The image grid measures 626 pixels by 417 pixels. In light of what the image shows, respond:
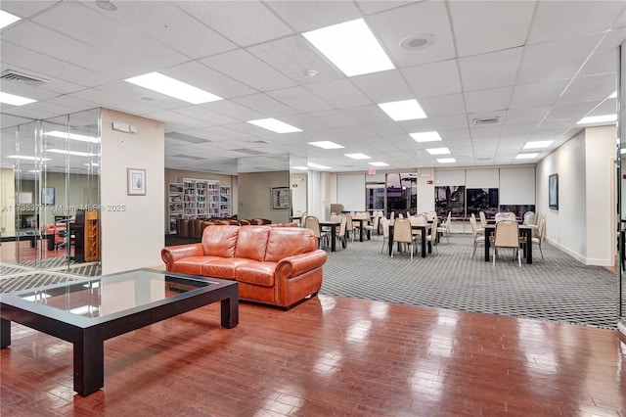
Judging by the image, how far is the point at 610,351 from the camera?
108 inches

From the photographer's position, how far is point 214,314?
370 centimetres

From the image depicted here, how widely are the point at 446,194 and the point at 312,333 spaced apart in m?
12.3

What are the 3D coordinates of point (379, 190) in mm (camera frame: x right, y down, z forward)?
(2991, -820, 15453)

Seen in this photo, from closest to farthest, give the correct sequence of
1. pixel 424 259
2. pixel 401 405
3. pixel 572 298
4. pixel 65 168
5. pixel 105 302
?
pixel 401 405 < pixel 105 302 < pixel 572 298 < pixel 65 168 < pixel 424 259

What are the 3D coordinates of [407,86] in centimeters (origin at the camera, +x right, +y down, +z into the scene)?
(120, -154, 432)

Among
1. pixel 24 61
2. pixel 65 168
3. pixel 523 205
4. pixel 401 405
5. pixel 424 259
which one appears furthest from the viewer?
pixel 523 205

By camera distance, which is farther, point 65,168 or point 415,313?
point 65,168

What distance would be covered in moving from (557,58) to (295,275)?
3.55 m

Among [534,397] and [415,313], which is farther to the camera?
[415,313]

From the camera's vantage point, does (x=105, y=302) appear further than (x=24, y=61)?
No

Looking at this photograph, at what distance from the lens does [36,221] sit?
6488mm

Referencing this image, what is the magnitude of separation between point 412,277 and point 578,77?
11.4 feet

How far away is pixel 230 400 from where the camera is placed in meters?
2.06

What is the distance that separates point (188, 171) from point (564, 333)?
14.2 metres

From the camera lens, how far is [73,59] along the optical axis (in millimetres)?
3502

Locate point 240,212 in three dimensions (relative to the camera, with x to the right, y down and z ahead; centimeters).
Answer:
(-273, 17, 1279)

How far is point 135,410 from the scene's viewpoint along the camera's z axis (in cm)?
196

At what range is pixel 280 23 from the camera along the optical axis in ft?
9.23

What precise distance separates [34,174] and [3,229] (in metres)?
3.49

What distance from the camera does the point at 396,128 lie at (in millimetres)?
6711

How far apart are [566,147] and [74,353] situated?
31.7ft

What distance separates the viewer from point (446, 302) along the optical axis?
4.14 metres
